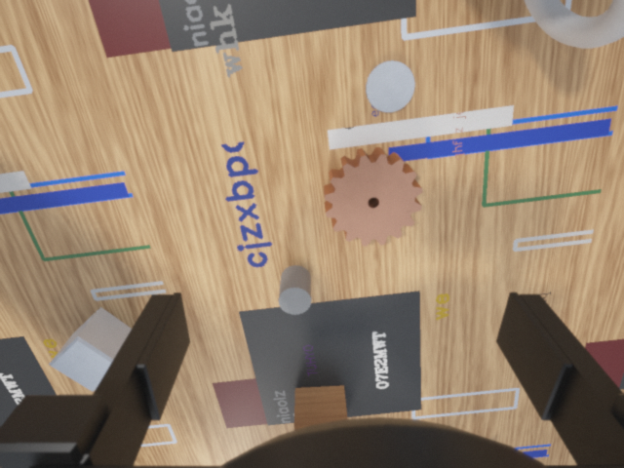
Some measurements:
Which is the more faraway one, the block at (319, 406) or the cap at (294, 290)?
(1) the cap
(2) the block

(2) the block

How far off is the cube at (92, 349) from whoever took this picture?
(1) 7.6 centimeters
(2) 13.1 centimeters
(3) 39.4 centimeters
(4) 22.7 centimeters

(4) 22.7 centimeters

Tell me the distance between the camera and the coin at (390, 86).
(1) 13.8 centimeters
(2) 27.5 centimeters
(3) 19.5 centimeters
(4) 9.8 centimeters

(3) 19.5 centimeters

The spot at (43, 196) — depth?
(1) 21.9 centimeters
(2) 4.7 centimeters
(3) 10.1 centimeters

(1) 21.9 centimeters

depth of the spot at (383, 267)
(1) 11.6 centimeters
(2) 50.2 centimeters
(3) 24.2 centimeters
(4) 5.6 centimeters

(3) 24.2 centimeters

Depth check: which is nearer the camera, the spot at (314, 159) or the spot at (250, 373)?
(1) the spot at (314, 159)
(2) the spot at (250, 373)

(1) the spot at (314, 159)

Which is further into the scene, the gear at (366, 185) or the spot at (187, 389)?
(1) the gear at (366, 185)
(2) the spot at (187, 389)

(2) the spot at (187, 389)

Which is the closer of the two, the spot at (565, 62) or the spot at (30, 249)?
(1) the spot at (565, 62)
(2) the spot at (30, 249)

(1) the spot at (565, 62)

